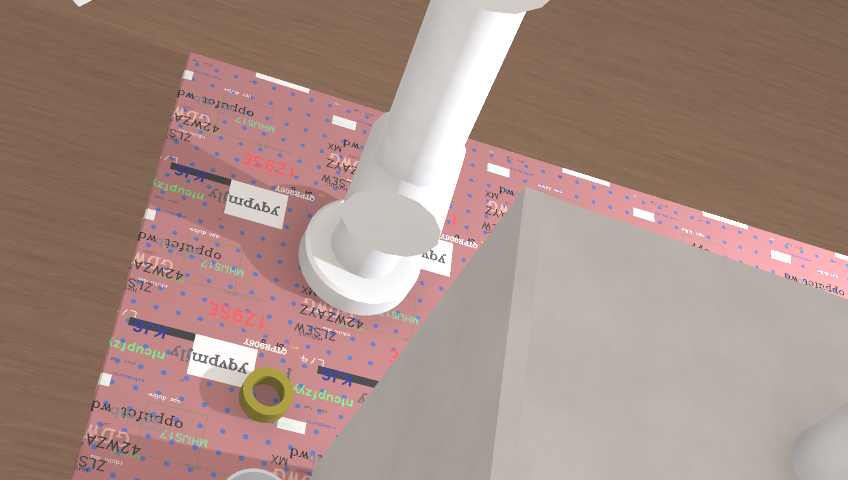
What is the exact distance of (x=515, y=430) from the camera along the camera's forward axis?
0.716 metres

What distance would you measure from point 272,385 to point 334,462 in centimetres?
14.7

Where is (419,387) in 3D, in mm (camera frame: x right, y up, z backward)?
(-3, -107, -912)

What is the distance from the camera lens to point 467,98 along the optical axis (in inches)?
41.99

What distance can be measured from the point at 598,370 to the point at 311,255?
587 mm

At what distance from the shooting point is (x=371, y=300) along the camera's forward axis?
1296mm

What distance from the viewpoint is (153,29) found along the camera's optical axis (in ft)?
8.348

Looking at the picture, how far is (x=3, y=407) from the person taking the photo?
2042mm

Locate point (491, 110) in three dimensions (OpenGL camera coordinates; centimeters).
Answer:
(14.8, 28.3, -275.3)

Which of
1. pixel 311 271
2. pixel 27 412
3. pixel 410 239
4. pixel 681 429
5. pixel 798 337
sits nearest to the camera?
pixel 681 429

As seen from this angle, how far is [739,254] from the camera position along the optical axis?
1557mm

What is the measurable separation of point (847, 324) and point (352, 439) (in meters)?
0.432

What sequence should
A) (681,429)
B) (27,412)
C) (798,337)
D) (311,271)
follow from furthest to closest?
(27,412) > (311,271) > (798,337) > (681,429)

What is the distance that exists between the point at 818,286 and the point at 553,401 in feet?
3.085

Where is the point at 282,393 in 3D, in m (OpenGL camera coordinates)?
(-0.139, -0.150, -1.231)

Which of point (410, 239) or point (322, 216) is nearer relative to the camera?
point (410, 239)

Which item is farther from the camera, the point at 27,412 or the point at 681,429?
the point at 27,412

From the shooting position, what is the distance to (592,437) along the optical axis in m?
0.732

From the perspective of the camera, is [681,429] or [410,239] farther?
[410,239]

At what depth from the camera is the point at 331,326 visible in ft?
4.273

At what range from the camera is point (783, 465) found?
770 millimetres

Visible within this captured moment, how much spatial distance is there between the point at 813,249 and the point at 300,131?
67.8cm

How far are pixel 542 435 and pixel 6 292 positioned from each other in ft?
5.328
